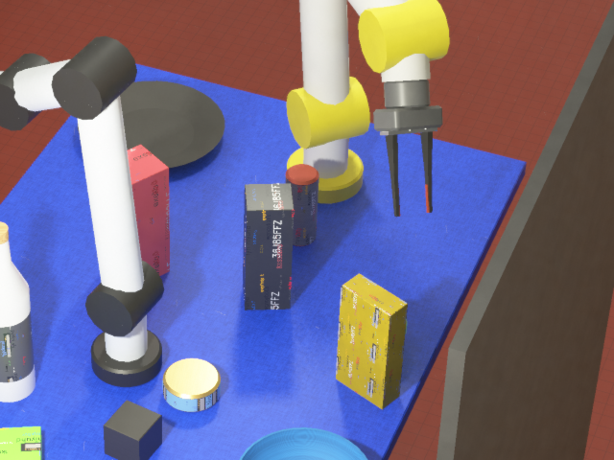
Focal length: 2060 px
the camera and the plate near (x=171, y=121) less than 20 feet apart? Return a boolean. -> True
Give an estimate of the distance between the can near (x=191, y=385) and the plate near (x=171, y=121). Answer in feet. -> Around 2.2 feet
distance from camera to the box near (x=370, y=340)? Answer in feet. -> Around 9.8 feet
depth of the can near (x=191, y=385)
Answer in feet. -> Around 9.9 feet
